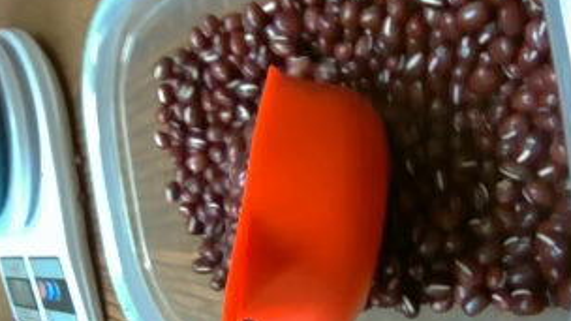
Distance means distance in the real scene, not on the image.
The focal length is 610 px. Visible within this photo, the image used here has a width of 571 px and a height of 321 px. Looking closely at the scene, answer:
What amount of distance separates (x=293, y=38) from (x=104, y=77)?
0.206 ft

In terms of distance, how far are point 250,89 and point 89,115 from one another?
0.056 metres

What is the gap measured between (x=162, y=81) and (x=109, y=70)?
0.017 m

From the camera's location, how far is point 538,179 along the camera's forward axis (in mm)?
135

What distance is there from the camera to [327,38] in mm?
165

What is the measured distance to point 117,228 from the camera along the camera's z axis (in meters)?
0.192

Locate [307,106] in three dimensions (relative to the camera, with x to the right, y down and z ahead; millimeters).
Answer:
(4, -12, 133)

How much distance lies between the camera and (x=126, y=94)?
194 mm

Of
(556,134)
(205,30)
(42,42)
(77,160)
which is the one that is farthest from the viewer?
(42,42)

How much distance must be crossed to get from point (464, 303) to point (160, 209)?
0.330 ft

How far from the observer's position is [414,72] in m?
0.153

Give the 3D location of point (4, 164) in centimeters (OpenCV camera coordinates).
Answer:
(-17.6, 0.2, 37.0)

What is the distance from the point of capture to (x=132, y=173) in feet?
0.644

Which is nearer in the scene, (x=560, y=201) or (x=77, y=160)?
(x=560, y=201)

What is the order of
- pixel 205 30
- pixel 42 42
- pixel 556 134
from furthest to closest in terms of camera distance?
pixel 42 42 → pixel 205 30 → pixel 556 134

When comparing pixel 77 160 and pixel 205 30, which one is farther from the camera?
pixel 77 160

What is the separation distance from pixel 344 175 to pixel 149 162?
0.092 meters

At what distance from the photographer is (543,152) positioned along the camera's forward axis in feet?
0.440

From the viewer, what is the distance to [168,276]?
0.194 metres

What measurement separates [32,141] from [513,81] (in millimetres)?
308

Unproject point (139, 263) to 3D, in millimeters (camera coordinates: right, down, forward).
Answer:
(-47, 33, 192)

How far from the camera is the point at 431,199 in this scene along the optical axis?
0.153 m

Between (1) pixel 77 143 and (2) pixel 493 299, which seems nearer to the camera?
(2) pixel 493 299
